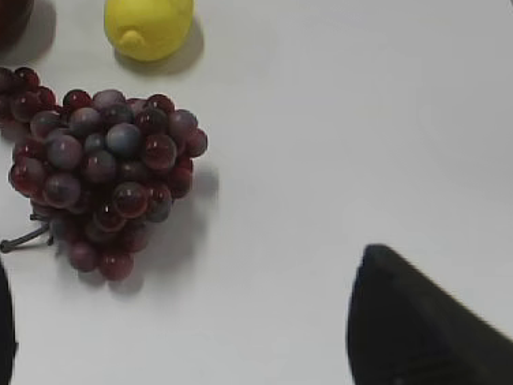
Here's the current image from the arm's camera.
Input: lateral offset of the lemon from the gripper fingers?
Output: 1.7 cm to the left
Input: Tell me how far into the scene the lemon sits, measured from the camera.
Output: Roughly 44.2 cm
